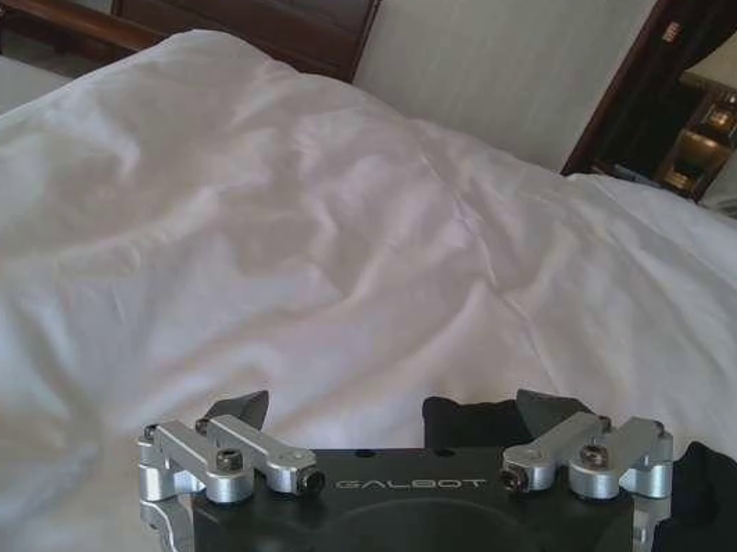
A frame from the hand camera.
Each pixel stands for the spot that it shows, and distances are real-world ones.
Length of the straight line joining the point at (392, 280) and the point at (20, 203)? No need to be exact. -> Around 28 centimetres.
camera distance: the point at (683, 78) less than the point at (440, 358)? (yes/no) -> No.
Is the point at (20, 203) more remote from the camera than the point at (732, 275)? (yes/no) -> No.
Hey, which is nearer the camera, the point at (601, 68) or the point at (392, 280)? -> The point at (392, 280).
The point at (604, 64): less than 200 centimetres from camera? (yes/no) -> No.
